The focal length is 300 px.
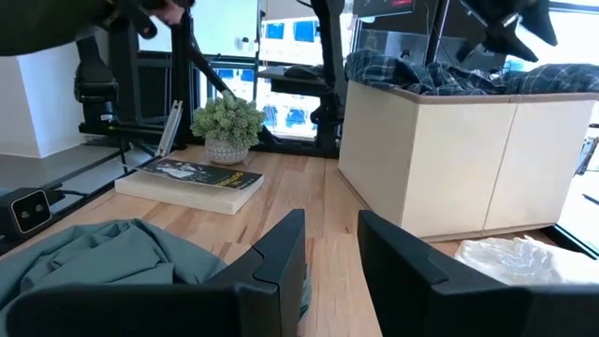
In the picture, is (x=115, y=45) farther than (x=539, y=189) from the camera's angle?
Yes

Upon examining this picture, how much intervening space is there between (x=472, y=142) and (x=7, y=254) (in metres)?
0.577

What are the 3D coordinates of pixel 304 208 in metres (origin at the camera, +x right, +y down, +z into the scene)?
(0.000, 0.064, 0.509)

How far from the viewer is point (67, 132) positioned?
2.785 m

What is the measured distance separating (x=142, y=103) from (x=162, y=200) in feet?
9.677

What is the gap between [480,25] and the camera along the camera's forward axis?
0.465 metres

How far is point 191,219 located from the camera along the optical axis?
0.448 m

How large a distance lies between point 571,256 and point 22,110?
134.18 inches

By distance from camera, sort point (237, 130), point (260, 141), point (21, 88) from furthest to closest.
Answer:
1. point (21, 88)
2. point (260, 141)
3. point (237, 130)

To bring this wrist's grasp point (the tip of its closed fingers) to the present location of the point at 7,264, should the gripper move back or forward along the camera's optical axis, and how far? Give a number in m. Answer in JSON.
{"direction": "forward", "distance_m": 0.141}

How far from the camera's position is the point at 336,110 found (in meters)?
0.721

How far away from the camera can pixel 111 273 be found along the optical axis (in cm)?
26.6

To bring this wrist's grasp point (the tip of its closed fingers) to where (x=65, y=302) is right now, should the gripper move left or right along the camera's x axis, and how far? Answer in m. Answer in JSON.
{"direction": "left", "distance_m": 0.038}

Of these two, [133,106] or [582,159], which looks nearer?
[582,159]

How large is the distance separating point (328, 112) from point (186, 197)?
0.398 metres

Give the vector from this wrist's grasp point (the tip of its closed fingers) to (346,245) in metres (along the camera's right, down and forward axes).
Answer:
(0.047, 0.086, 0.308)

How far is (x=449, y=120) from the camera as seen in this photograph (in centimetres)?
38.1

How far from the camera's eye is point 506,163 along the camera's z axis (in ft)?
1.330

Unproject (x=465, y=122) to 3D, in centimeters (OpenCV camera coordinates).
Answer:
(20.4, -6.1, 38.1)

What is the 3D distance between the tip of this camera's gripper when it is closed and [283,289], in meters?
0.051

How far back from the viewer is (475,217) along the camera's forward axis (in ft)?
1.444

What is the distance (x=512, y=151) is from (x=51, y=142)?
11.145 feet

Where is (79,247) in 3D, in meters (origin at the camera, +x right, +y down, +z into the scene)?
(-0.213, 0.073, 0.282)

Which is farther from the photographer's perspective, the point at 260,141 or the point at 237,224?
the point at 260,141

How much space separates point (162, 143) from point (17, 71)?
8.555ft

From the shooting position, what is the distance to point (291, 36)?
11.315ft

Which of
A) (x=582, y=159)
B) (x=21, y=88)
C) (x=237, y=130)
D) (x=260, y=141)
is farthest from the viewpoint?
(x=21, y=88)
